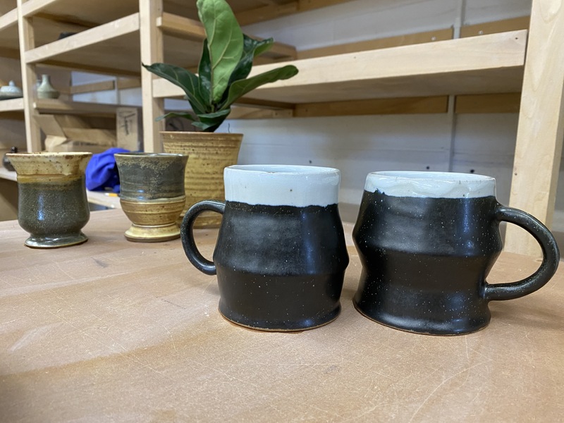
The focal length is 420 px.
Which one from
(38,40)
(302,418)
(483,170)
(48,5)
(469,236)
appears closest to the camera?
(302,418)

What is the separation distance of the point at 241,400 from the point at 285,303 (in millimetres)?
101

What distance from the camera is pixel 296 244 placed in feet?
1.15

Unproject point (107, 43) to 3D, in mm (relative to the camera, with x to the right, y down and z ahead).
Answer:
(-520, -501, 1260)

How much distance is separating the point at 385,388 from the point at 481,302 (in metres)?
0.14

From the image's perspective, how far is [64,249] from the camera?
0.60 metres

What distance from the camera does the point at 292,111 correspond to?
58.4 inches

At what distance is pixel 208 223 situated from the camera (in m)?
0.77

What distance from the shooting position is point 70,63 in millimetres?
1651

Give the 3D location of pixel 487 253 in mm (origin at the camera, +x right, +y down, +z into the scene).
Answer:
(168, 34, 346)

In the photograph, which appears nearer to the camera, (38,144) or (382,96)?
(382,96)

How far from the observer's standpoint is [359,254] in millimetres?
396

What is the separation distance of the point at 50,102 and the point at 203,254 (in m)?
1.34

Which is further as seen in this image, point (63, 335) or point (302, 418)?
point (63, 335)

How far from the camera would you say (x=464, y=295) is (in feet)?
1.16

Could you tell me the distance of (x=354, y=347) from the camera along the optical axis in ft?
1.11

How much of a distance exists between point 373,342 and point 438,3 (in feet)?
3.52

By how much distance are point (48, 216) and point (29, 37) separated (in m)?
1.28

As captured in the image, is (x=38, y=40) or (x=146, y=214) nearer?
(x=146, y=214)

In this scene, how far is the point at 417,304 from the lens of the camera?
1.18 ft

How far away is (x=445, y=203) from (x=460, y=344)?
0.38ft

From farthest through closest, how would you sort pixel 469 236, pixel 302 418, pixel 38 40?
pixel 38 40 → pixel 469 236 → pixel 302 418

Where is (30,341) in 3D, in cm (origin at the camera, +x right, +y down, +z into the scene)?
(-20, 10, 34)
